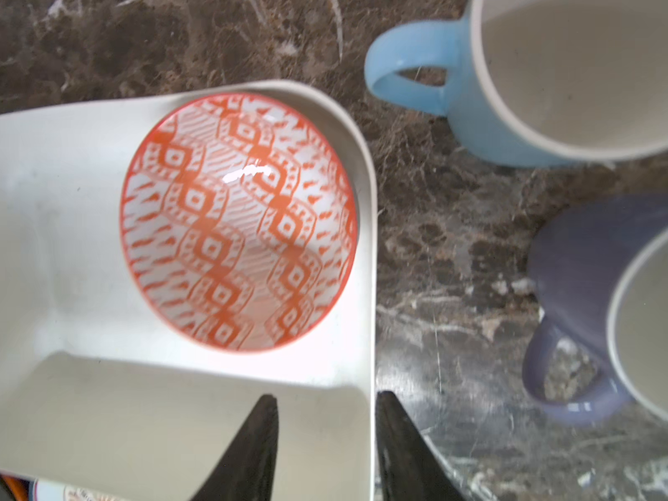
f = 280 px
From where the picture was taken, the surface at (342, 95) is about nineteen centimetres away.
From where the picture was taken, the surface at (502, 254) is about nineteen centimetres away.
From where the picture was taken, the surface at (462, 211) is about nineteen centimetres away.
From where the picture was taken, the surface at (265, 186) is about fifteen centimetres away.
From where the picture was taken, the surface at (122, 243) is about thirteen centimetres away.
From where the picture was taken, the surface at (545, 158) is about ten centimetres away.
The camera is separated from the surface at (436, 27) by ten centimetres.
